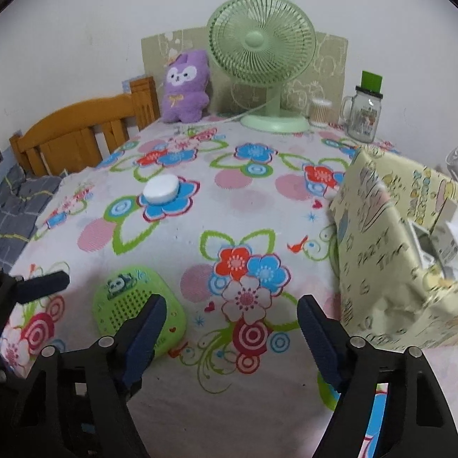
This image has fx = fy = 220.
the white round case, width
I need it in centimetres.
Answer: My estimate is 4.8cm.
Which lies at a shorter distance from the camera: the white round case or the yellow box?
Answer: The yellow box is closer to the camera.
